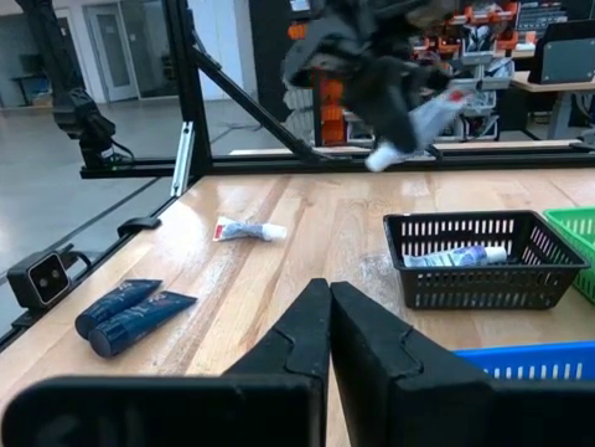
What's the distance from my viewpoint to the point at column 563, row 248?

361 millimetres

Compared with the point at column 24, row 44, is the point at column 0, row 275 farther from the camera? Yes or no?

no

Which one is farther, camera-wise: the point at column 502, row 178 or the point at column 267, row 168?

the point at column 267, row 168

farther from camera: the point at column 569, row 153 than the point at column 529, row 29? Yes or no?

no

